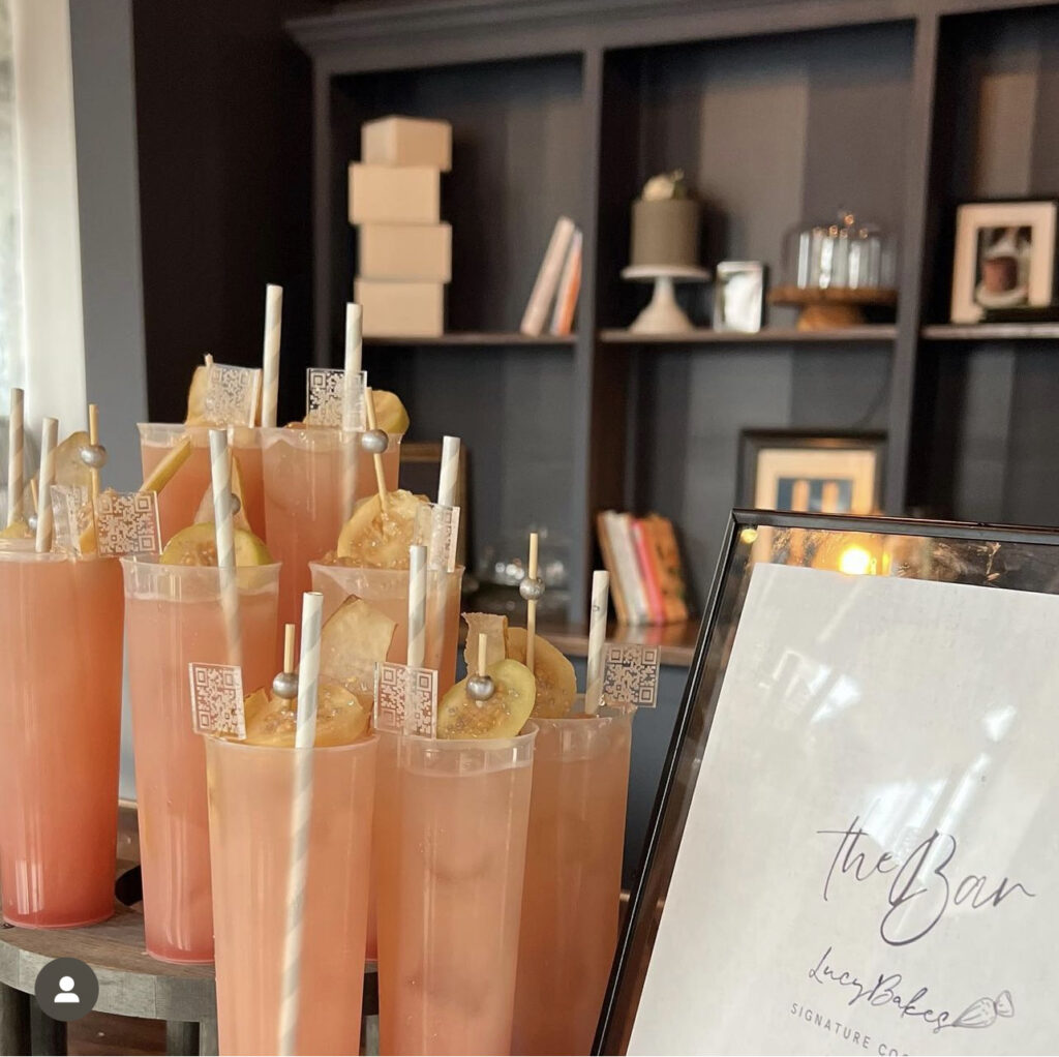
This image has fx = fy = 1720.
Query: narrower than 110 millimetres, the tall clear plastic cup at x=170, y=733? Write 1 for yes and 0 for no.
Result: 1
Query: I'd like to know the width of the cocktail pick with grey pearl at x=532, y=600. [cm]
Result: 1.0 centimetres wide.
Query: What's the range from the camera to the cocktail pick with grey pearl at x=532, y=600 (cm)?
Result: The cocktail pick with grey pearl at x=532, y=600 sits about 79.0 centimetres away.
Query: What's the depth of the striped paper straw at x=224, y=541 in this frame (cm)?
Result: Looks like 75.0 centimetres.
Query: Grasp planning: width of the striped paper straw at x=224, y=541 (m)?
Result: I'd put it at 0.007 metres.
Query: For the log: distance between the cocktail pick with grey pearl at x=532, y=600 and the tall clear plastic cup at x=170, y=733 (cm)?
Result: That's roughly 17.6 centimetres.
